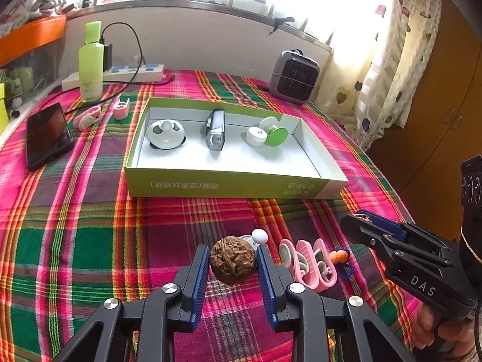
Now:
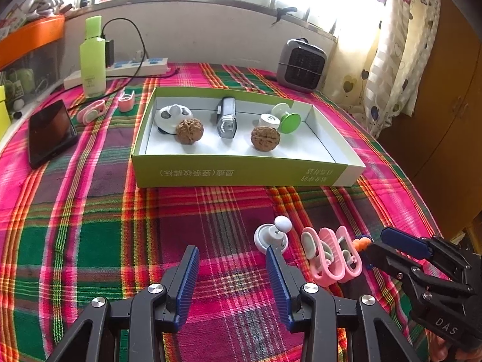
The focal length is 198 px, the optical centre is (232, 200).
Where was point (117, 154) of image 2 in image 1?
[111, 163]
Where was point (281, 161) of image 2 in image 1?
[263, 176]
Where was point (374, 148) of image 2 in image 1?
[361, 161]
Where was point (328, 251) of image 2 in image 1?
[303, 262]
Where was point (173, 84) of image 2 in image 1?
[168, 93]
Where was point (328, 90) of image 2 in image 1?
[321, 100]
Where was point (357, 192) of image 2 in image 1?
[339, 205]
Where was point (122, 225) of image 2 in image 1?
[114, 231]
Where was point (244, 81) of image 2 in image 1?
[237, 91]
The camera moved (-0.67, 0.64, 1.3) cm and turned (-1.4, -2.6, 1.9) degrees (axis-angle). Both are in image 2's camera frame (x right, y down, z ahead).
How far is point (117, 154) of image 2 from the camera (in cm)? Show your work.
Same point in image 1: (111, 163)
Lens distortion: too large to triangulate
Depth by eye ≈ 17.7 cm
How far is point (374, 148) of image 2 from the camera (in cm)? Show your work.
Same point in image 1: (361, 161)
Lens distortion: too large to triangulate
Depth by eye ≈ 32.8 cm
